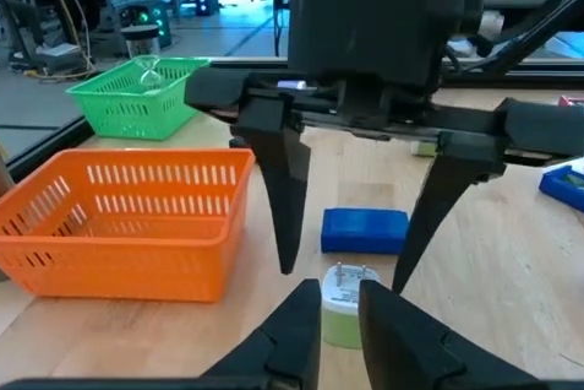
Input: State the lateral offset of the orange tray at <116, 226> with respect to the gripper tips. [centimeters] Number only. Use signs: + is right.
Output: -15.6
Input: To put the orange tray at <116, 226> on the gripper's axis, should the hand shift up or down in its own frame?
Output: down
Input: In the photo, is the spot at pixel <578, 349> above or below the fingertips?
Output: below
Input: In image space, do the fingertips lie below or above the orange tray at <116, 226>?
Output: below
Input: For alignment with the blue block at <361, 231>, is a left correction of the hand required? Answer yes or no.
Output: no
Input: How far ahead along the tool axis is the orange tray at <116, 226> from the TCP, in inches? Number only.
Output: 7.7
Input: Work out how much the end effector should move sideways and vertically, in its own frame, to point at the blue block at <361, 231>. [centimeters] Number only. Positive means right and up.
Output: (3.2, -4.3)
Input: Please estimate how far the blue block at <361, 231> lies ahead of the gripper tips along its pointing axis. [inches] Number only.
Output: 6.4
